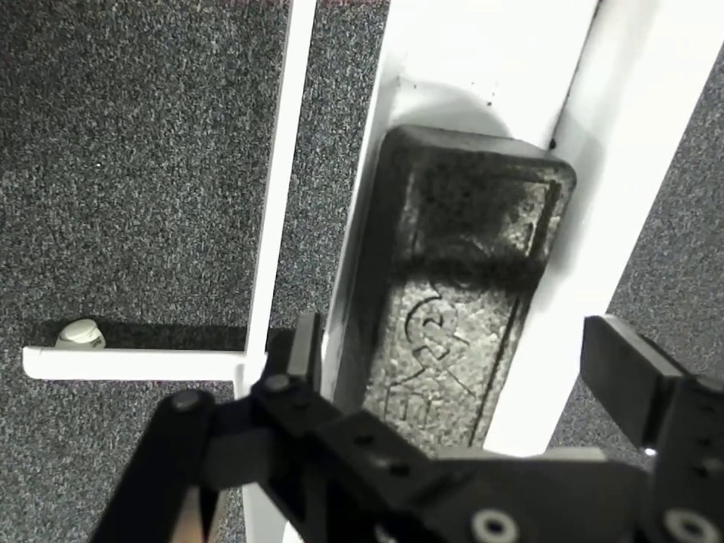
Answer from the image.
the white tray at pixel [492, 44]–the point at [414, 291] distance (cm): 7.7
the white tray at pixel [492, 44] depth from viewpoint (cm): 15.4
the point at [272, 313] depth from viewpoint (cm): 105.8
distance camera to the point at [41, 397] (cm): 99.7
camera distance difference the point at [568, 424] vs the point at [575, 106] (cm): 129.0
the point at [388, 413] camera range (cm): 16.6
